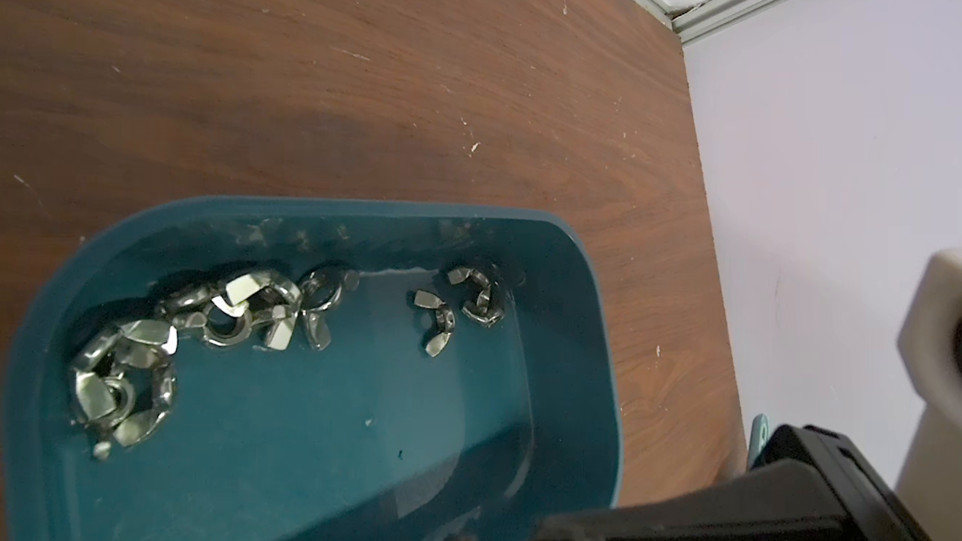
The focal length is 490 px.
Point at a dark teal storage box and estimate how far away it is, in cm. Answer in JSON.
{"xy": [248, 539], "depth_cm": 18.7}
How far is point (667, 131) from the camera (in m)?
0.603
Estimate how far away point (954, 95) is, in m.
0.542
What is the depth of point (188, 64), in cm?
19.9
